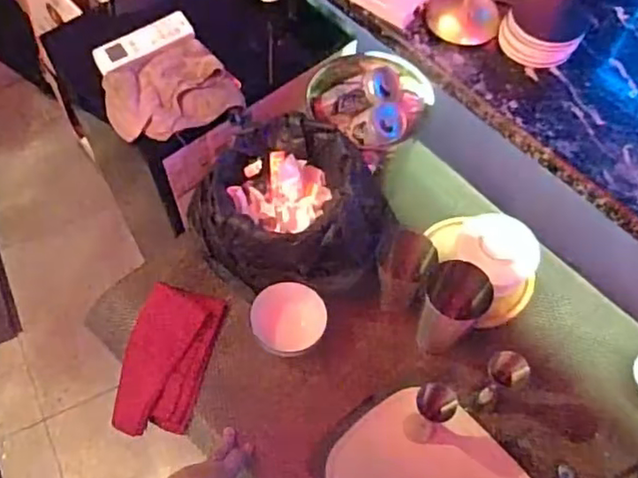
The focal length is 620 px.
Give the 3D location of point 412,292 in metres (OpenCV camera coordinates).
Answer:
(0.140, 0.087, 0.935)

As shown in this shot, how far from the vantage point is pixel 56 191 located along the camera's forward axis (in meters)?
2.131

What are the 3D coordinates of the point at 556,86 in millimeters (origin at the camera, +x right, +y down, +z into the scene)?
(325, -204, 880)

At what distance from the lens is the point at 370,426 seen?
881 mm

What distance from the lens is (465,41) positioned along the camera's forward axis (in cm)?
92.9

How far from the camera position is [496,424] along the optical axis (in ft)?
2.951

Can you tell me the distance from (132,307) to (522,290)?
641 millimetres

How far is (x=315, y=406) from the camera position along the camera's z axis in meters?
0.893

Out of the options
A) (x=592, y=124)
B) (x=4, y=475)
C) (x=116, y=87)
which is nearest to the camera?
(x=592, y=124)

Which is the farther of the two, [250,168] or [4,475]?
[4,475]

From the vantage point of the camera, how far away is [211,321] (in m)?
0.965

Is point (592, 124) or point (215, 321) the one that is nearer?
point (592, 124)

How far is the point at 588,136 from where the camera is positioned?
831 millimetres

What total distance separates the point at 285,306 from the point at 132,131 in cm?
34.3

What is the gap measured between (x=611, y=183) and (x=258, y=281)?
506mm

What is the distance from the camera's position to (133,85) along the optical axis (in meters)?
0.936

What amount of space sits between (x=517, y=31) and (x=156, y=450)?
135.5cm

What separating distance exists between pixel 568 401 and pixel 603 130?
41.1 cm

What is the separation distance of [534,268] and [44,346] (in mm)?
1446

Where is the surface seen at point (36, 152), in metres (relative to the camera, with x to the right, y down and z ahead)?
(-0.974, -0.286, 2.140)

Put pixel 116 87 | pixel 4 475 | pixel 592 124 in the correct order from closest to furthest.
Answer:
pixel 592 124, pixel 116 87, pixel 4 475

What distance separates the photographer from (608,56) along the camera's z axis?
35.45 inches
